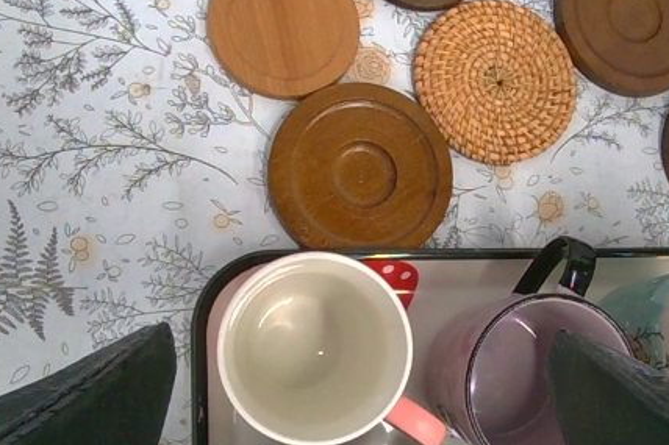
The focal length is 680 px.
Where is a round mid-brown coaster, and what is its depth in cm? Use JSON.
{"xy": [494, 77], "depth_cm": 42.3}
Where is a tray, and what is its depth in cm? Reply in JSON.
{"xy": [468, 277], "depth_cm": 40.5}
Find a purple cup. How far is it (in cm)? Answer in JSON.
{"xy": [491, 394], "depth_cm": 39.9}
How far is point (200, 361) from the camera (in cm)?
36.7
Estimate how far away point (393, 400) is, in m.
0.28
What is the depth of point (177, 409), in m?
0.37
